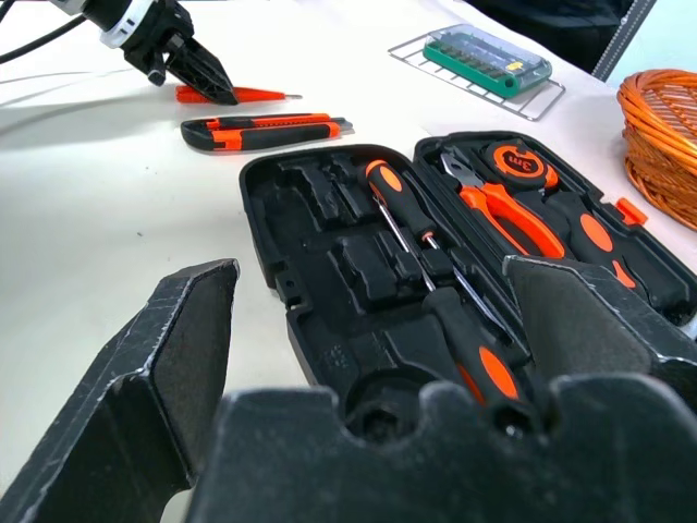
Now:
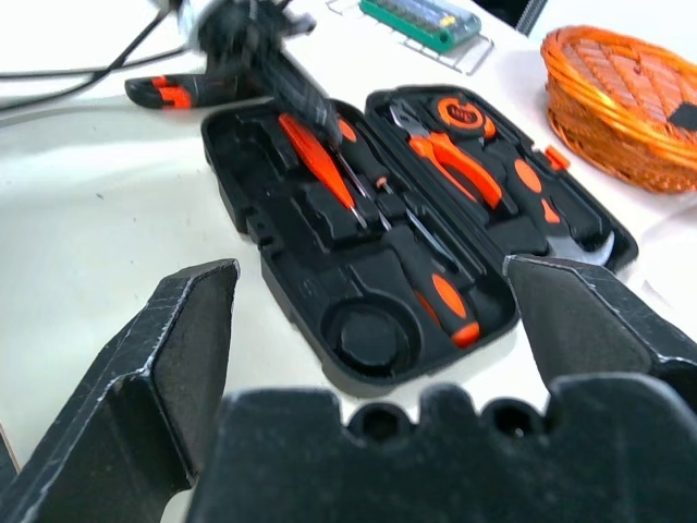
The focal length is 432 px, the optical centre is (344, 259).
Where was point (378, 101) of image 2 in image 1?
[428, 149]
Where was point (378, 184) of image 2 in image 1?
[423, 239]
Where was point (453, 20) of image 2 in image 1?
[521, 65]
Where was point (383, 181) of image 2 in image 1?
[429, 235]
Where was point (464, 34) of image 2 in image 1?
[532, 79]
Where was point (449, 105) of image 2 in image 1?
[506, 152]
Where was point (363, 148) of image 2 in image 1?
[409, 199]
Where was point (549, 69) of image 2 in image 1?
[626, 115]
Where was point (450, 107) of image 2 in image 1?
[507, 155]
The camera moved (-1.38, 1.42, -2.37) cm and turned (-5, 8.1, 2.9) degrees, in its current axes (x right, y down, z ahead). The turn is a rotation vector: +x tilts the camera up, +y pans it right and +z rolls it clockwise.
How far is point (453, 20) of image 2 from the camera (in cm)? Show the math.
Same point in image 1: (521, 65)
Lens distortion: small
With the camera's turn undone = (521, 65) rotated by (5, -8.1, -2.9) degrees = (448, 21)
Parallax in x = 448 − 453 = -5 px, too small to triangulate
Depth by eye ≈ 54.6 cm
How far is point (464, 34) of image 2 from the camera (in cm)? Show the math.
Same point in image 1: (532, 79)
Lens distortion: small
With the camera's turn undone = (532, 79) rotated by (5, -8.1, -2.9) degrees = (459, 35)
Parallax in x = 459 − 464 = -5 px, too small to triangulate
Depth by eye ≈ 55.2 cm
